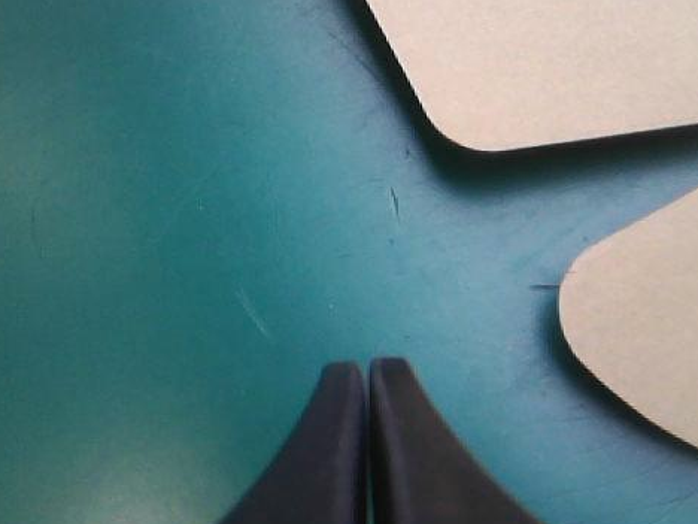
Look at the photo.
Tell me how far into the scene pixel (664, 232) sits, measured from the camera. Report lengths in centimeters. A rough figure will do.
It's roughly 22 cm from the lens.
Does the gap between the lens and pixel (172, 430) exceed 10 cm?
Yep.
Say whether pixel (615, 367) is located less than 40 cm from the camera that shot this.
Yep.
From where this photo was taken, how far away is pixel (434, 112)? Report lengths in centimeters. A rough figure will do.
The depth is 23 cm.
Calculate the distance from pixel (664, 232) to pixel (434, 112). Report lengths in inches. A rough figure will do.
Best guess: 3 in.
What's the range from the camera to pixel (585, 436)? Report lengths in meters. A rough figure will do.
About 0.21 m.
